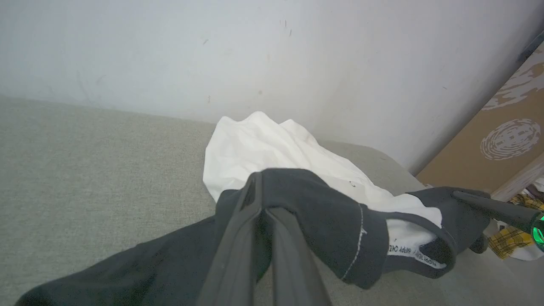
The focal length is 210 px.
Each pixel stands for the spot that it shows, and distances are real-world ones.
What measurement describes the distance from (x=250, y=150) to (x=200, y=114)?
269mm

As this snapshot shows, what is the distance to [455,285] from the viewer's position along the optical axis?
27.6 cm

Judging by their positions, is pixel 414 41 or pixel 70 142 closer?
pixel 70 142

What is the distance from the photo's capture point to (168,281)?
0.540 feet

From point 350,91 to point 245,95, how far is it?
32.4 centimetres

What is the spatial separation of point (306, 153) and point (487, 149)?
738 millimetres

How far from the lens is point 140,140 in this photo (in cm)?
29.5

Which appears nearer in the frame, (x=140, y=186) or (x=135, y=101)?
(x=140, y=186)

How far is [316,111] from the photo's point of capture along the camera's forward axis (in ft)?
2.12

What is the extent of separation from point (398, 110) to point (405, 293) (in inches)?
26.26

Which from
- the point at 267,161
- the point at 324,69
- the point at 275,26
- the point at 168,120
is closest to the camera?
the point at 267,161

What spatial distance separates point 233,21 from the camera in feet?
1.41

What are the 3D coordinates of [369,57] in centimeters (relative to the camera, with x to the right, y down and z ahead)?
(27.5, -25.4, 57.7)

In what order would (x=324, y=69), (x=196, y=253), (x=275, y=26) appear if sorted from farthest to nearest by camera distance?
1. (x=324, y=69)
2. (x=275, y=26)
3. (x=196, y=253)

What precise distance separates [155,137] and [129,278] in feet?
0.68

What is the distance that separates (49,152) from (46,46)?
0.929 feet

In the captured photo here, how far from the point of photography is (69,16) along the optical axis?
1.134 feet

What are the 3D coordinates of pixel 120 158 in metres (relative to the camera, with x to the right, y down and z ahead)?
(-0.181, 0.012, 0.253)

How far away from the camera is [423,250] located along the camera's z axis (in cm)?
19.6

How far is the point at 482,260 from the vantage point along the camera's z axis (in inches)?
13.46

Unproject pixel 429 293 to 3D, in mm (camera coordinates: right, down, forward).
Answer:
(196, 179, 250)

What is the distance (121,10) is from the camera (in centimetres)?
36.5
